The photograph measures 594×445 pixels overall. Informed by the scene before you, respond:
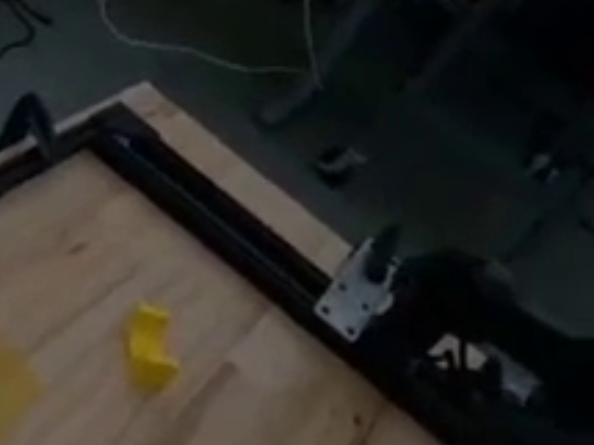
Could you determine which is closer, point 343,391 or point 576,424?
point 576,424

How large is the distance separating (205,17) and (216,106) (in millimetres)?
578

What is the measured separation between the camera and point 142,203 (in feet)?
2.896

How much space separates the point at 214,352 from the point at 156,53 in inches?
91.31

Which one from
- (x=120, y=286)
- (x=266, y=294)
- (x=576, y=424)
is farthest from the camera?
(x=266, y=294)

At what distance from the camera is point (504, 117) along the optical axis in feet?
12.158

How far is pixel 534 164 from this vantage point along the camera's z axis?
3.602 metres

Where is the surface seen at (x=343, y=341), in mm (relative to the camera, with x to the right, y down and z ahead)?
(43, 116, 886)

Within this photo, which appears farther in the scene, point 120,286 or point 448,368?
point 448,368

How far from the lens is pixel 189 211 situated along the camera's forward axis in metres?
0.899

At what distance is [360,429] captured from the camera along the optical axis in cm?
82.5

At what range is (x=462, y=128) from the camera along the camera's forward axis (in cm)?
353.2

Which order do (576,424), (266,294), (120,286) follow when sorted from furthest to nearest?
(266,294)
(120,286)
(576,424)

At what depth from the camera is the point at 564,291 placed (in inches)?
133.82

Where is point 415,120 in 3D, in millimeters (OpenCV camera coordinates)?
(444, -393, 3669)

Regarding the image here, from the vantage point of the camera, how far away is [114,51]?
111.67 inches

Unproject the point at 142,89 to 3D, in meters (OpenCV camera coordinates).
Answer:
(-0.181, -0.153, 1.036)

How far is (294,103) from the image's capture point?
309.0cm

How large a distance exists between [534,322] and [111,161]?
17.10 inches

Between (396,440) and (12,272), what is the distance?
384 mm

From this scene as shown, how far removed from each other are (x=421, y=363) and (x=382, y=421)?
0.297ft

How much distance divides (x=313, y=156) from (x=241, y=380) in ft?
7.535
